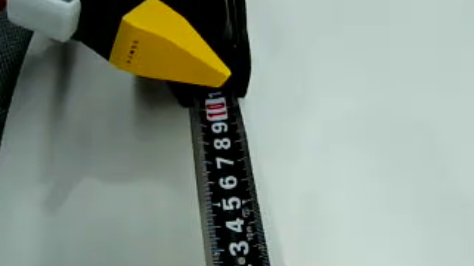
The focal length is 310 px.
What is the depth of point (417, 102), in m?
0.166
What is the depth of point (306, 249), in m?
0.134
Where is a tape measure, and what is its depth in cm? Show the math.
Location: (234, 229)
Opposite edges: (202, 214), (257, 203)
Size in the image = √((257 − 202)² + (214 − 203)²) = 56 px
True size ≈ 2.2 cm
Distance = focal length × true size / size in the image = 310 × 2.2 / 56 = 12.2 cm
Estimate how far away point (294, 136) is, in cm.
15.9
